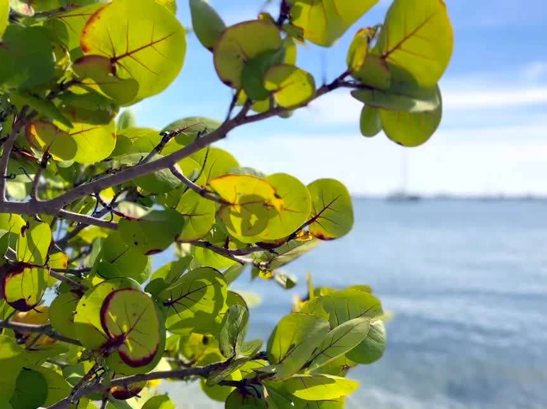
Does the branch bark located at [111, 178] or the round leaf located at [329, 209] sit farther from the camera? the round leaf
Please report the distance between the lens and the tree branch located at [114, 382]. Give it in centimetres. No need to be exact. ~103 centimetres
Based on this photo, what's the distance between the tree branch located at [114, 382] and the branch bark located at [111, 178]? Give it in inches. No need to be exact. ~13 inches
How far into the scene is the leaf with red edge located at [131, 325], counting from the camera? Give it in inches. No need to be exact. ~36 inches
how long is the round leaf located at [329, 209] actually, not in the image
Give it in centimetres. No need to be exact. ~9 centimetres
